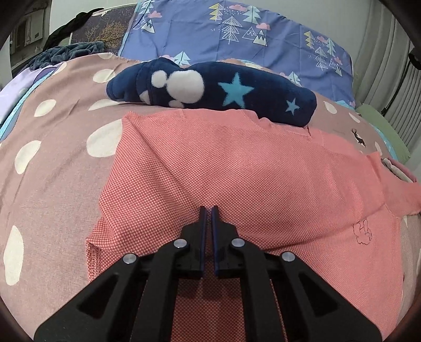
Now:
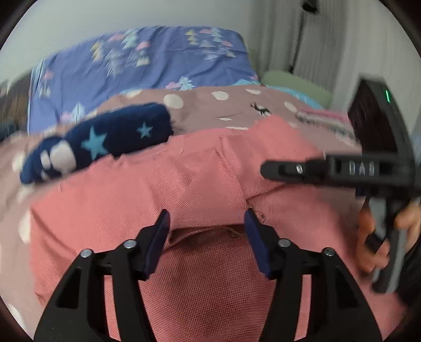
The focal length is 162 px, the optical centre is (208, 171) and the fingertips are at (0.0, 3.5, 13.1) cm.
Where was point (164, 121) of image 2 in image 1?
[311, 108]
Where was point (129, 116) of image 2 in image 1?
[283, 84]
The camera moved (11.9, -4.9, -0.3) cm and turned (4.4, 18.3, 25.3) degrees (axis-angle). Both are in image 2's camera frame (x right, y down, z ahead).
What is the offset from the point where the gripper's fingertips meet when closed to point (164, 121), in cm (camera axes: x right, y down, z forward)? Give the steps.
Same point in image 1: (311, 108)
Lens distortion: too large to triangulate
Estimated depth ≈ 27.5 cm
Right of the camera ≈ -8.0 cm
Down from the camera ≈ -8.9 cm
Offset = (right, down, depth) − fingertips = (-8.0, -8.9, 27.5) − (0.0, 3.5, 13.1) = (-8.0, -12.4, 14.4) cm
Between the fingers? no
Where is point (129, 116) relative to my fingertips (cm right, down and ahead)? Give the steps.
Same point in image 1: (283, 84)
Lens distortion: too large to triangulate
Estimated depth ≈ 24.8 cm
Right of the camera ≈ -13.8 cm
Down from the camera ≈ -9.6 cm
Offset = (right, down, depth) − fingertips = (-13.8, -9.6, 24.8) − (0.0, 3.5, 13.1) = (-13.8, -13.1, 11.7) cm
Between the fingers? no
